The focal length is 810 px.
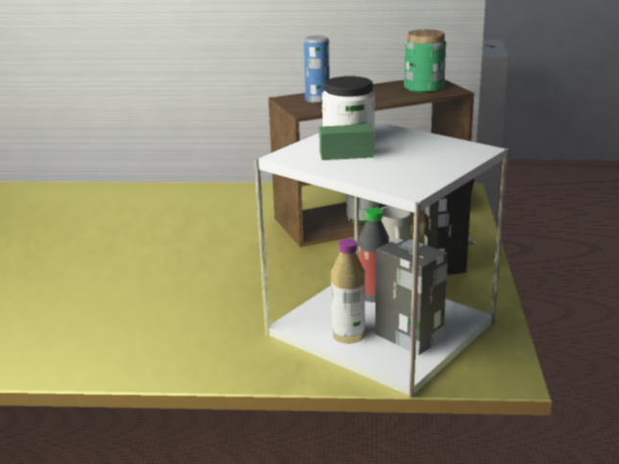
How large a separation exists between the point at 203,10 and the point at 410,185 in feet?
3.95

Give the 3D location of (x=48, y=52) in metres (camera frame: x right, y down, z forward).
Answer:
(-0.719, -0.495, 2.264)

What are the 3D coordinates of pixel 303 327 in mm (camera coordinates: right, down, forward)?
(-11, 168, 1434)

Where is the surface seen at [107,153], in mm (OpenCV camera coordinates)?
(-586, -229, 2380)

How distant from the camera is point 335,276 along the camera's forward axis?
4.391ft

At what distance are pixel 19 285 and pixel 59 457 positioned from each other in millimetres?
957

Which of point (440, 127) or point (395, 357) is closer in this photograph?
point (395, 357)

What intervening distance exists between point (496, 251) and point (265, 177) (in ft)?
3.60

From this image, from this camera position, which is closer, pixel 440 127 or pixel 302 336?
pixel 302 336

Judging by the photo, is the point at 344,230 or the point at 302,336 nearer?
the point at 302,336

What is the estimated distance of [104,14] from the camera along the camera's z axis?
2.21 m

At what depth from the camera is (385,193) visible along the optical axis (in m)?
1.16

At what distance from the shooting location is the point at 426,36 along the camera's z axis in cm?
172.4

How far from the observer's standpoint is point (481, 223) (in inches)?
72.31

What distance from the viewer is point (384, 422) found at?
2.49 metres

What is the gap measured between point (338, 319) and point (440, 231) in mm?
327

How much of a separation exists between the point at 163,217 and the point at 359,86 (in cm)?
76.6

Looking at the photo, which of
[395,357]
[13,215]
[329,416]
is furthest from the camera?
[329,416]

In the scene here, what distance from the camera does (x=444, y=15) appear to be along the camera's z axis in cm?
214.0

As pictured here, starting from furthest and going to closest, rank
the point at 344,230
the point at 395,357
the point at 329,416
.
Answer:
the point at 329,416 → the point at 344,230 → the point at 395,357

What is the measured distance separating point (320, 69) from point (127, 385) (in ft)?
2.49

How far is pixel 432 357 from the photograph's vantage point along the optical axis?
1.34m

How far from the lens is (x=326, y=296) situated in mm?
1530
